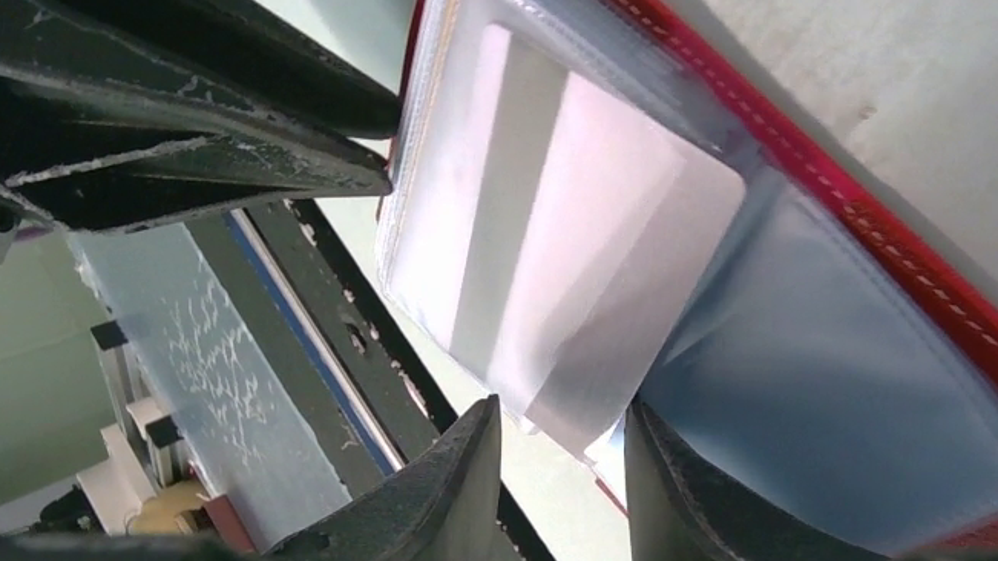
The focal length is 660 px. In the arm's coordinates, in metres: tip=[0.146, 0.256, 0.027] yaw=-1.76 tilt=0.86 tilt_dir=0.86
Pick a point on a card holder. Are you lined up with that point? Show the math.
Card holder: at (845, 379)
Spot straight below the gripper: (568, 408)
Gap right in the image: about 0.055 m
Gap up in the image: about 0.027 m
Image right, in the arm's axes = (cos(yaw), sin(yaw)) = (cos(-1.76), sin(-1.76)) = (-0.188, -0.982)
Image up, in the arm's axes = (-sin(yaw), cos(yaw)) = (0.982, -0.188)
Move = gap right * image right + gap up * image up = 0.055 * (-0.188, -0.982) + 0.027 * (0.982, -0.188) = (0.016, -0.059) m
Goal = tip + move = (0.146, 0.256) + (0.016, -0.059) = (0.162, 0.197) m
Length of the move = sqrt(0.016^2 + (-0.059)^2) = 0.061 m
Lined up (within 0.02 m)? 0.061 >= 0.02, so no
